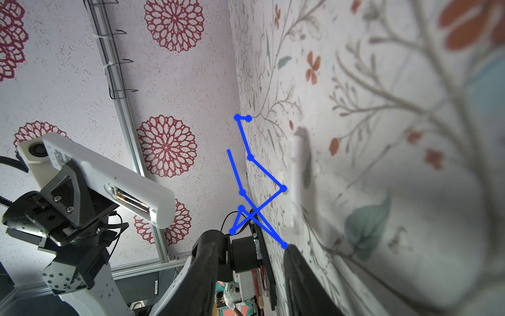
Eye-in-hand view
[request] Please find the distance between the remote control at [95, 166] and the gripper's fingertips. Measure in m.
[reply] ~0.209 metres
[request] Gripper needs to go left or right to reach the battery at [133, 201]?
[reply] Left
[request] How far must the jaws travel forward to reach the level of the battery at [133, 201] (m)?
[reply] ~0.097 metres
